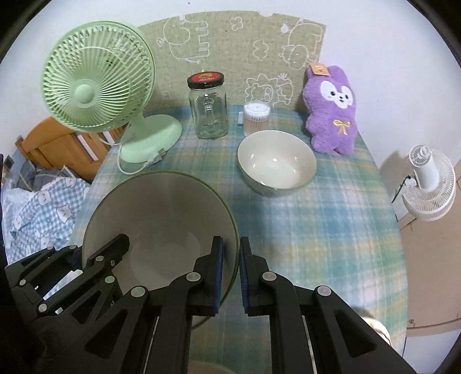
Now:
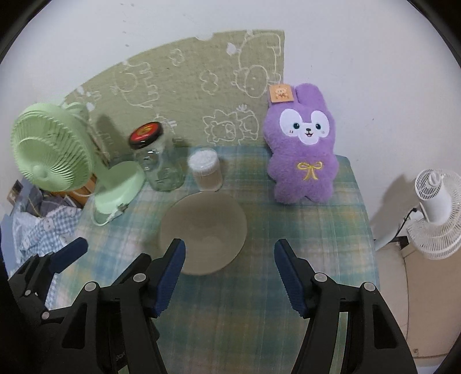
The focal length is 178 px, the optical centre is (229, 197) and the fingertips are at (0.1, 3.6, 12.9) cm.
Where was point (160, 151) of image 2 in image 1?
[220, 96]
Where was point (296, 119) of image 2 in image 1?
[332, 89]
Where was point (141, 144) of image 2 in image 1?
[204, 85]
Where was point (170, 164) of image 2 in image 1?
[224, 111]
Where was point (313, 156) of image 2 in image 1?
[344, 116]
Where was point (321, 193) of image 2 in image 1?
[348, 147]
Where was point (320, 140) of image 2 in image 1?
[348, 106]
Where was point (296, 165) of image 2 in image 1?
[332, 121]
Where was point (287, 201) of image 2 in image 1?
[324, 150]
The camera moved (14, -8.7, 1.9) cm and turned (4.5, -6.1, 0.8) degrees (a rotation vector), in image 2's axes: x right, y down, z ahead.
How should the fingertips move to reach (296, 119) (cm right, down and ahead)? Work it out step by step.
Match in image 1: (332, 89)
Lens distortion: too large to triangulate
Estimated depth ≈ 25.6 cm
Right of the camera ≈ 11.0 cm
Down from the camera ≈ -12.7 cm
Offset = (right, down, depth) - fingertips = (11.0, -12.7, 25.6) - (0.1, 3.6, 12.9) = (10.9, -16.3, 12.7) cm
If I closed now, would that point be between the fingertips? no
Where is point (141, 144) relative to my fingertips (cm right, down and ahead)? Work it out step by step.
Match in image 1: (204, 85)
Lens distortion: too large to triangulate
Estimated depth ≈ 27.1 cm
Right of the camera ≈ -15.2 cm
Down from the camera ≈ -9.1 cm
Offset = (right, down, depth) - fingertips = (-15.2, -9.1, 27.1) - (0.1, 3.6, 12.9) = (-15.3, -12.7, 14.2) cm
If I closed now, would that point be between the fingertips? no
